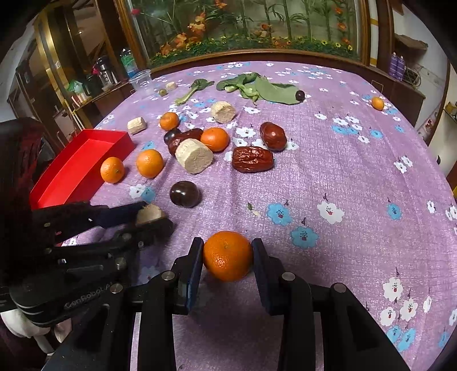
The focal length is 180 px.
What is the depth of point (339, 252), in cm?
11.8
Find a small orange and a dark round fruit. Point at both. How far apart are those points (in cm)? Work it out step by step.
Small orange: at (227, 251), depth ≈ 10.1 cm
Dark round fruit: at (184, 193), depth ≈ 15.7 cm
Difference across the image ≈ 5.2 cm
Depth difference = 15.7 − 10.1 = 5.6 cm
Straight-line distance = √(difference across the image² + depth difference²) = √(5.2² + 5.6²) = 7.6 cm
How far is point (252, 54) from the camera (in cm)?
91.2
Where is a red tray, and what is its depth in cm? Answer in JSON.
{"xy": [83, 153], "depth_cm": 29.8}
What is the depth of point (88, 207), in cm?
12.7
